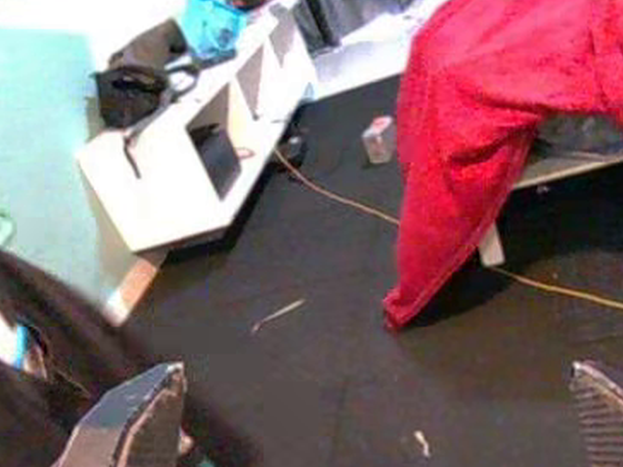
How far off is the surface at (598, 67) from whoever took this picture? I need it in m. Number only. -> 1.12
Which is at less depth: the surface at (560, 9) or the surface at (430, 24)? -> surface at (560, 9)
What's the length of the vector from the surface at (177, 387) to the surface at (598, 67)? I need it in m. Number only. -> 1.15
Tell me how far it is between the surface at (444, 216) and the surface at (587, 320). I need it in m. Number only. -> 0.32
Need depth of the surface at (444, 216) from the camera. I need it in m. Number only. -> 1.23
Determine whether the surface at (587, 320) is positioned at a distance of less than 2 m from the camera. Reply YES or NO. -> YES
